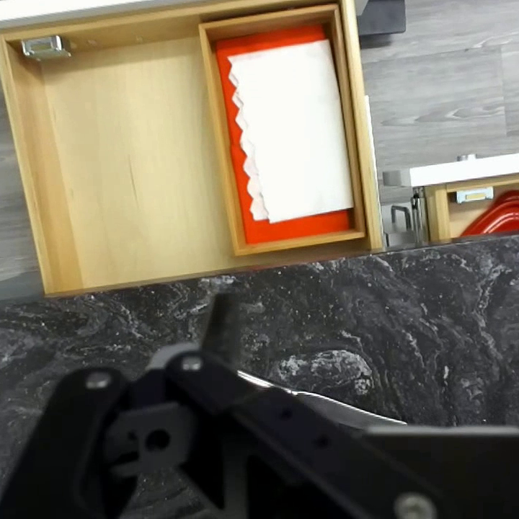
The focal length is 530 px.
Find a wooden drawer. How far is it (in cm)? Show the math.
Pixel: (116, 116)
Endpoints: (18, 163), (366, 115)
Size in pixels = √((366 - 18)² + (163 - 115)²) = 351 px
True size ≈ 38.4 cm
Depth = focal length · true size / size in pixels = 530 · 38.4 / 351 = 58.0 cm
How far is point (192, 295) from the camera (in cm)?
51.9
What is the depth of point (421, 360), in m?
0.531
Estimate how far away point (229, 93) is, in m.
0.626
